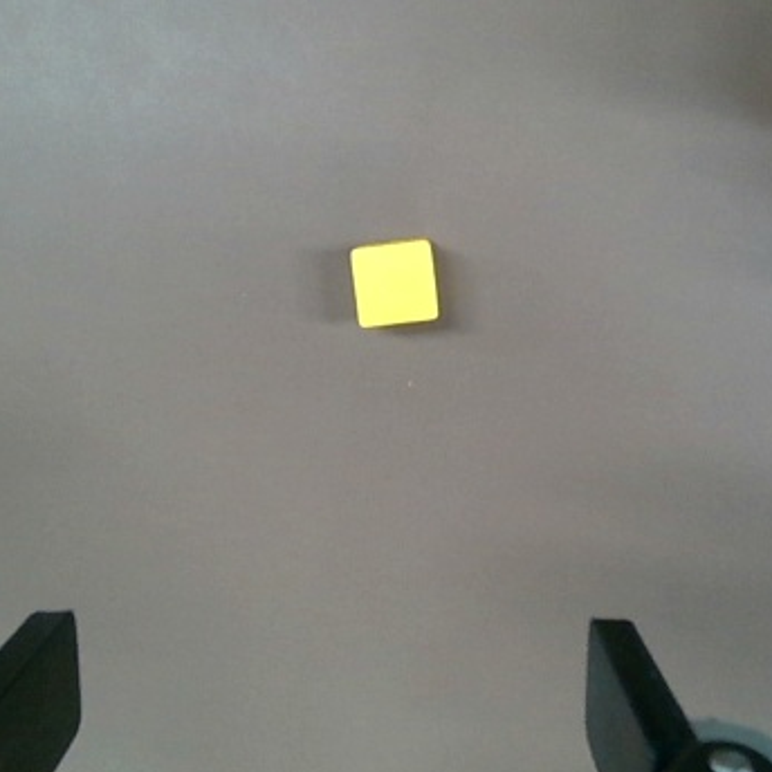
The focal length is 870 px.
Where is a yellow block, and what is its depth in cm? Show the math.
Location: (396, 281)
Edge pixels: (390, 242), (399, 325)
Size in the image = √((399 - 390)² + (325 - 242)²) = 83 px
Actual size ≈ 5.2 cm
Distance from the camera = focal length · actual size / size in the image = 870 · 5.2 / 83 = 54.5 cm
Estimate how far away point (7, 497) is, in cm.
61.7
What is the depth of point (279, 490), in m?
0.607
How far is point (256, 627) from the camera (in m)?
0.620
